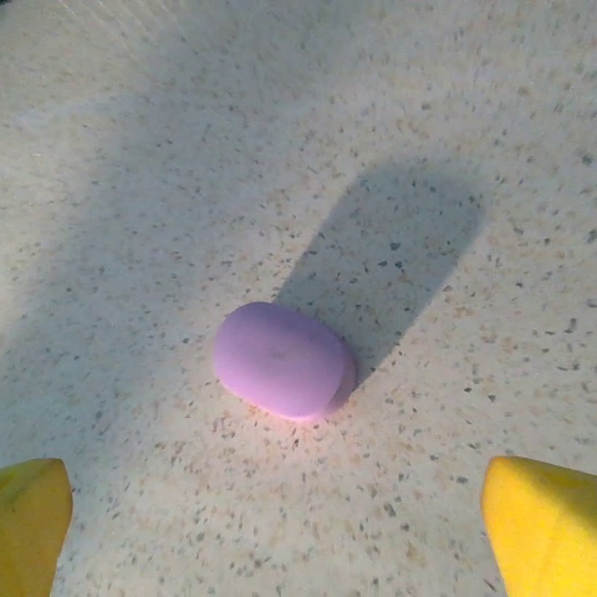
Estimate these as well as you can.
What's the lateral misalignment of the purple case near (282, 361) relative to the jaws? (Unit: cm) Return JSON. Use signs: + is right.

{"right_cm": 0.4}

how far away is the purple case from the camera in this shot
(Unit: cm) Return JSON.

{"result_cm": 18.7}

